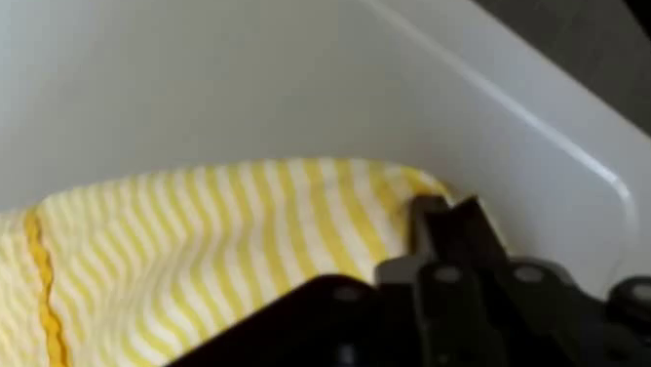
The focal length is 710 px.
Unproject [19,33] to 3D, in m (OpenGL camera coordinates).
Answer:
(-0.157, 0.077, -0.363)

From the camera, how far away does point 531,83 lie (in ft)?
1.420

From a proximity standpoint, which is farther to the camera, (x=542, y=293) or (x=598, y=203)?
(x=598, y=203)

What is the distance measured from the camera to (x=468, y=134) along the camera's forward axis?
1.402ft

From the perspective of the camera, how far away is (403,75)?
0.415 m

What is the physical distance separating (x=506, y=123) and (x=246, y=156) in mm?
159

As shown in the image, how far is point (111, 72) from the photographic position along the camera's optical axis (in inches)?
14.77

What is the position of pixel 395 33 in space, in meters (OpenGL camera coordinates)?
(0.040, 0.087, -0.413)

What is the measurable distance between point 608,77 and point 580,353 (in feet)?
3.837

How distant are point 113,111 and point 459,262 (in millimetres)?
282

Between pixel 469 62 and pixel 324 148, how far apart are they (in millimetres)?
102

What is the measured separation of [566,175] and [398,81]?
12.4 centimetres

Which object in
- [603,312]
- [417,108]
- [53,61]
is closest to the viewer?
[603,312]

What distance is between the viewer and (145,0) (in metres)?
0.377

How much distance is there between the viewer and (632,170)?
45.3 cm

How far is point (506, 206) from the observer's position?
436mm

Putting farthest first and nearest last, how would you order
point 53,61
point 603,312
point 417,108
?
point 417,108 → point 53,61 → point 603,312

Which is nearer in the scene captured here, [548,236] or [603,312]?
[603,312]

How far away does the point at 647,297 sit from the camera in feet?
0.392

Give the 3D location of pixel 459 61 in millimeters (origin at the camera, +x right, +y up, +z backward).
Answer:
(79, 72, -422)

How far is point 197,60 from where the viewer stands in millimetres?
386

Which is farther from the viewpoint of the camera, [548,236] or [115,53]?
[548,236]

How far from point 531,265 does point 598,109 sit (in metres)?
0.346
